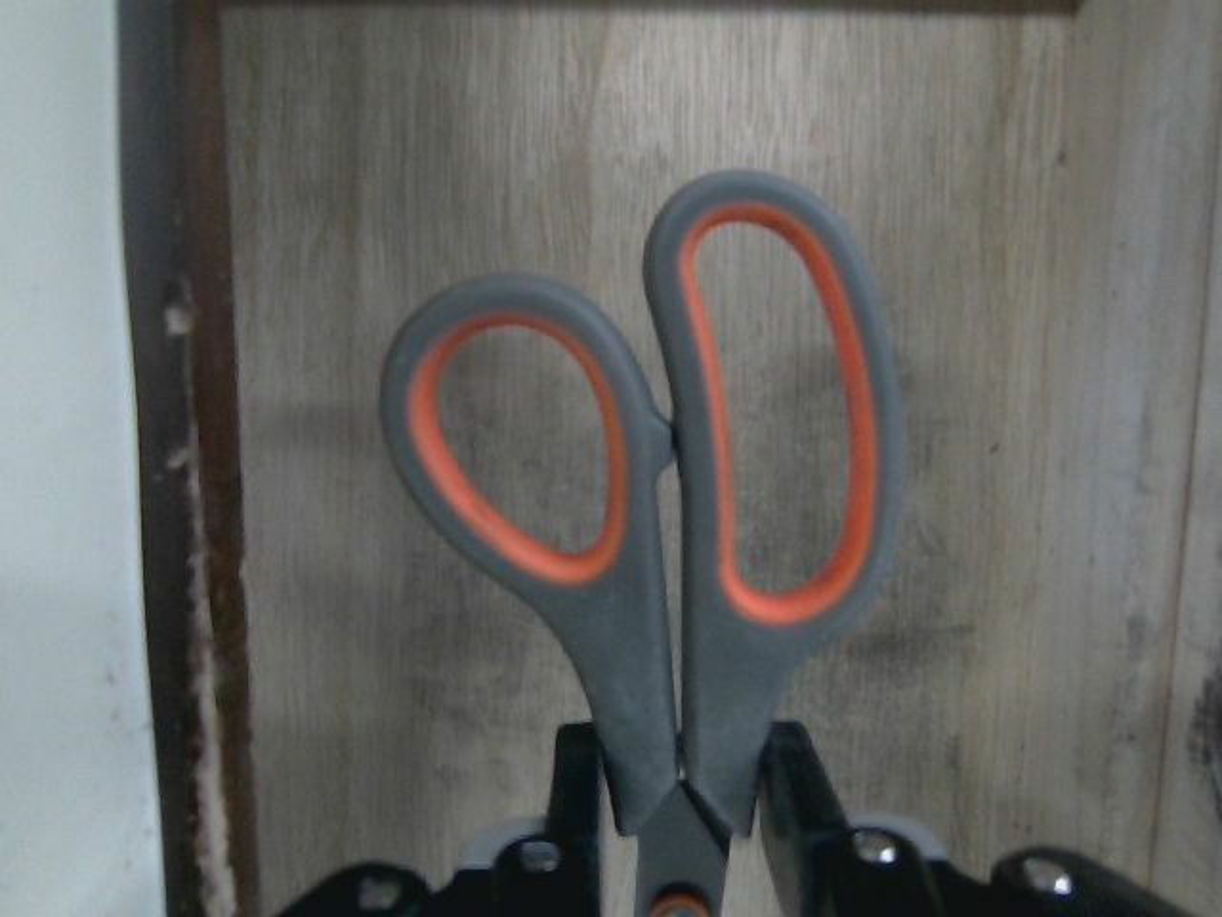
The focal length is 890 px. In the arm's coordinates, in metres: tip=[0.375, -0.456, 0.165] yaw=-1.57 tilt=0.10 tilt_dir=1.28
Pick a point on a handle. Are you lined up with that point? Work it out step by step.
Handle: pixel (749, 635)
Spot straight below the gripper: (681, 780)
Error right in the image ≈ 0.011 m
Error up in the image ≈ 0.032 m
Image right, in the arm's axes = (cos(yaw), sin(yaw)) = (cos(-1.57), sin(-1.57)) = (0.001, -1.000)
Image up, in the arm's axes = (-sin(yaw), cos(yaw)) = (1.000, 0.001)
Move = error right * image right + error up * image up = 0.011 * (0.001, -1.000) + 0.032 * (1.000, 0.001) = (0.032, -0.011) m
Goal = tip + move = (0.375, -0.456) + (0.032, -0.011) = (0.407, -0.467) m
Distance to move = sqrt(0.032^2 + (-0.011)^2) = 0.034 m
Lined up (within 0.02 m)? 0.034 >= 0.02, so no
